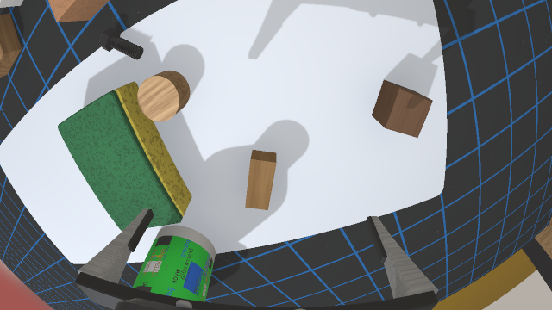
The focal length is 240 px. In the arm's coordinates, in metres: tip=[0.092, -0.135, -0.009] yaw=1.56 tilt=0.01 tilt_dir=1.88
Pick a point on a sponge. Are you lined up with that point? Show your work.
Sponge: at (125, 159)
Going straight down, the gripper lands at: (264, 144)
Offset right in the picture: about -0.099 m
Offset up in the picture: about 0.004 m
Picture right, in the arm's axes = (cos(yaw), sin(yaw)) = (cos(1.56), sin(1.56)) = (0.011, 1.000)
Picture up, in the arm's axes = (-sin(yaw), cos(yaw)) = (-1.000, 0.011)
Move = offset right * picture right + offset up * picture up = -0.099 * (0.011, 1.000) + 0.004 * (-1.000, 0.011) = (-0.005, -0.099) m
Target = tip + move = (0.092, -0.135) + (-0.005, -0.099) = (0.087, -0.234) m
Distance to move = sqrt((-0.005)^2 + (-0.099)^2) = 0.099 m
Lined up (within 0.02 m)? 0.099 >= 0.02, so no
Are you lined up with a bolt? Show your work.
Bolt: at (119, 44)
Going straight down, the gripper lands at: (264, 144)
Offset right in the picture: about -0.104 m
Offset up in the picture: about 0.085 m
Picture right, in the arm's axes = (cos(yaw), sin(yaw)) = (cos(1.56), sin(1.56)) = (0.011, 1.000)
Picture up, in the arm's axes = (-sin(yaw), cos(yaw)) = (-1.000, 0.011)
Move = offset right * picture right + offset up * picture up = -0.104 * (0.011, 1.000) + 0.085 * (-1.000, 0.011) = (-0.086, -0.103) m
Target = tip + move = (0.092, -0.135) + (-0.086, -0.103) = (0.006, -0.238) m
Distance to move = sqrt((-0.086)^2 + (-0.103)^2) = 0.134 m
Lined up (within 0.02 m)? 0.134 >= 0.02, so no
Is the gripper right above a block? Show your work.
Block: at (260, 179)
Going straight down, the gripper lands at: (264, 144)
Offset right in the picture: about -0.002 m
Offset up in the picture: about -0.022 m
Picture right, in the arm's axes = (cos(yaw), sin(yaw)) = (cos(1.56), sin(1.56)) = (0.011, 1.000)
Picture up, in the arm's axes = (-sin(yaw), cos(yaw)) = (-1.000, 0.011)
Move = offset right * picture right + offset up * picture up = -0.002 * (0.011, 1.000) + (-0.022) * (-1.000, 0.011) = (0.022, -0.002) m
Target = tip + move = (0.092, -0.135) + (0.022, -0.002) = (0.114, -0.137) m
Distance to move = sqrt(0.022^2 + (-0.002)^2) = 0.022 m
Lined up (within 0.02 m)? 0.022 >= 0.02, so no
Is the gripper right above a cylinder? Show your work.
Cylinder: at (163, 96)
Going straight down, the gripper lands at: (264, 144)
Offset right in the picture: about -0.065 m
Offset up in the picture: about 0.045 m
Picture right, in the arm's axes = (cos(yaw), sin(yaw)) = (cos(1.56), sin(1.56)) = (0.011, 1.000)
Picture up, in the arm's axes = (-sin(yaw), cos(yaw)) = (-1.000, 0.011)
Move = offset right * picture right + offset up * picture up = -0.065 * (0.011, 1.000) + 0.045 * (-1.000, 0.011) = (-0.046, -0.065) m
Target = tip + move = (0.092, -0.135) + (-0.046, -0.065) = (0.046, -0.200) m
Distance to move = sqrt((-0.046)^2 + (-0.065)^2) = 0.080 m
Lined up (within 0.02 m)? 0.080 >= 0.02, so no
